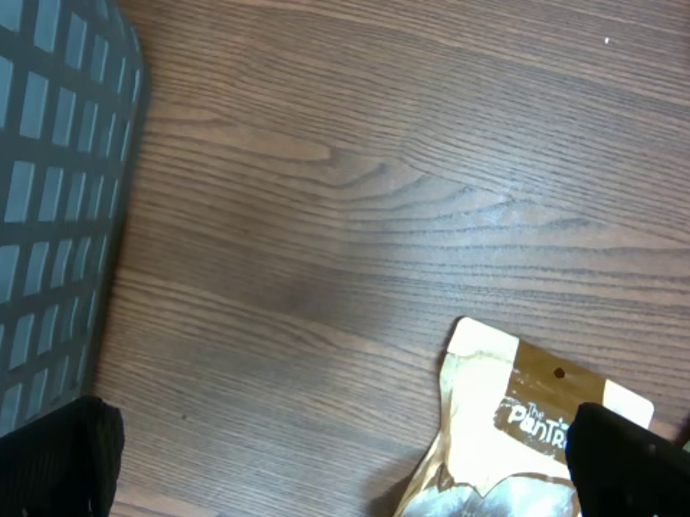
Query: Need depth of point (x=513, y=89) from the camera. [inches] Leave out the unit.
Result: 12.6
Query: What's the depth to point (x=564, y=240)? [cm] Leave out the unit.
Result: 32.6
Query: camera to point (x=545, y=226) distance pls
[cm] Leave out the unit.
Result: 32.5
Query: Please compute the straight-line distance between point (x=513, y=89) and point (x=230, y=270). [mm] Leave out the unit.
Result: 233
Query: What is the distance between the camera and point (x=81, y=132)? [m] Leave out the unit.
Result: 0.239
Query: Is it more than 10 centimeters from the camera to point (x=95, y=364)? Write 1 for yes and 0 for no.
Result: 1
